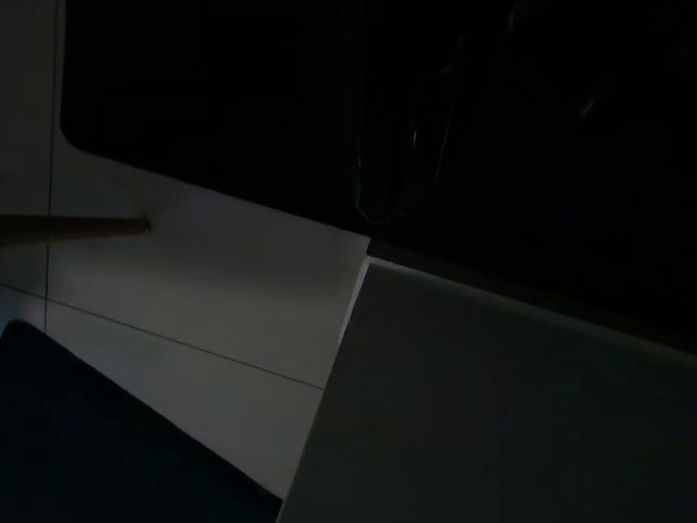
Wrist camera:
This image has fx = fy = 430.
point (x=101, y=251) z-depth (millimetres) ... 815
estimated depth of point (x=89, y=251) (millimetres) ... 817
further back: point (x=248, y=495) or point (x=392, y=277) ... point (x=248, y=495)
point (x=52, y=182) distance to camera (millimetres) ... 789
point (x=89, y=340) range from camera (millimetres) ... 840
